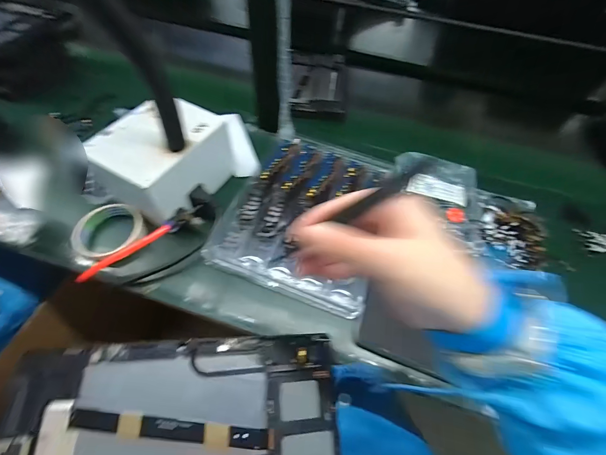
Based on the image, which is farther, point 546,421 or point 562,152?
point 562,152

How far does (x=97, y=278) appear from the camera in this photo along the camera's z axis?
405 mm

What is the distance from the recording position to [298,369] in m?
0.254

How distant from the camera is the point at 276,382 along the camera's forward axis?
247 mm

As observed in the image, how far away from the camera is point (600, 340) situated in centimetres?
16.1

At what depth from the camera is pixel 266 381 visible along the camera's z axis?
0.803 ft

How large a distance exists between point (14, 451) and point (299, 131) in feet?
2.248

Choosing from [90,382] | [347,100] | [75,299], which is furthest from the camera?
[347,100]

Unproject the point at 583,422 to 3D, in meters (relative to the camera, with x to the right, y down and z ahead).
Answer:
(0.142, 0.098, 0.147)

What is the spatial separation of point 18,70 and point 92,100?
0.440ft

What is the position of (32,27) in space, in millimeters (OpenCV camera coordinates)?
(-551, -406, 594)

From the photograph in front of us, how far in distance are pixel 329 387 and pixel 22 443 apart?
0.220 meters

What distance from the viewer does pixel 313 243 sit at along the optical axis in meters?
0.174

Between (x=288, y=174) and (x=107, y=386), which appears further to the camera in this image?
(x=288, y=174)

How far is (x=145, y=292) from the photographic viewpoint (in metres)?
0.395

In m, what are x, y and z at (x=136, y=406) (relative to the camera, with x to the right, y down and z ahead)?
(-0.124, 0.134, 0.219)

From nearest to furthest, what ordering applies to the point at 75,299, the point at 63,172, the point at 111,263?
the point at 111,263 → the point at 63,172 → the point at 75,299

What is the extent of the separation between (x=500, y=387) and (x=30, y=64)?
923mm

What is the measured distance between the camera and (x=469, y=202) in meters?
0.473

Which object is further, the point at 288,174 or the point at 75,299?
the point at 75,299

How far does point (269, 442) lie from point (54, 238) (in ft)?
1.448

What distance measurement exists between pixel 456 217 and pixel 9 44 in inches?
34.64

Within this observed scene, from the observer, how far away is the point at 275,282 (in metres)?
0.385
